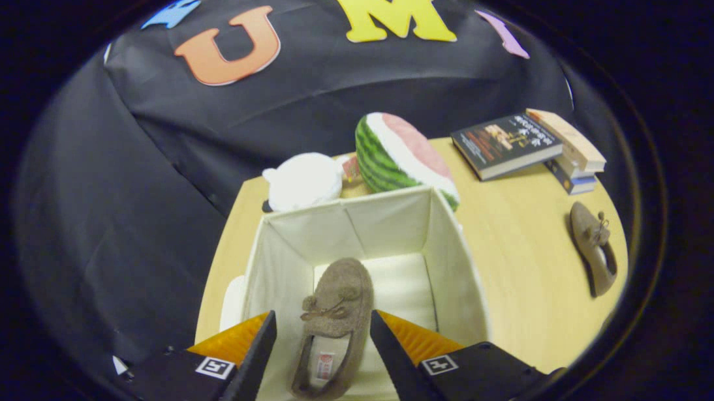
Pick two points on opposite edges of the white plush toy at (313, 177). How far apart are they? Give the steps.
True span ≈ 15.0 cm
Opposite edges: (269, 188), (343, 171)
Apparent span = √((343 - 269)² + (188 - 171)²) = 76 px
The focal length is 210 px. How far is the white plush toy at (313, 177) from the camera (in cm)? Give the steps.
Distance from the camera = focal length × true span / apparent span = 210 × 15.0 / 76 = 41.4 cm
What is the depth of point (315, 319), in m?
0.257
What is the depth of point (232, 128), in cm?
54.5
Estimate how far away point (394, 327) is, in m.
0.111
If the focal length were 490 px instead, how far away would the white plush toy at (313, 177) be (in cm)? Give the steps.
Distance from the camera = focal length × true span / apparent span = 490 × 15.0 / 76 = 96.7 cm
